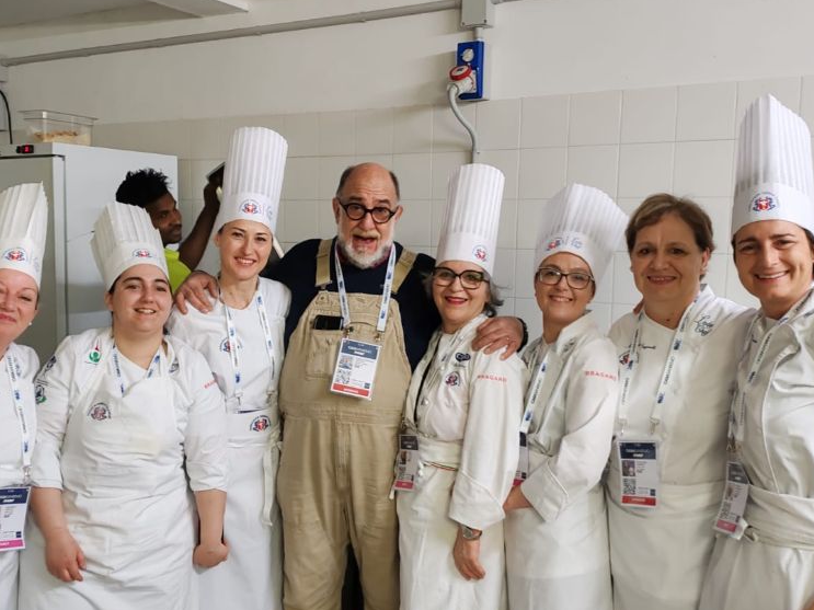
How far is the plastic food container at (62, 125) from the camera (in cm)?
339.3
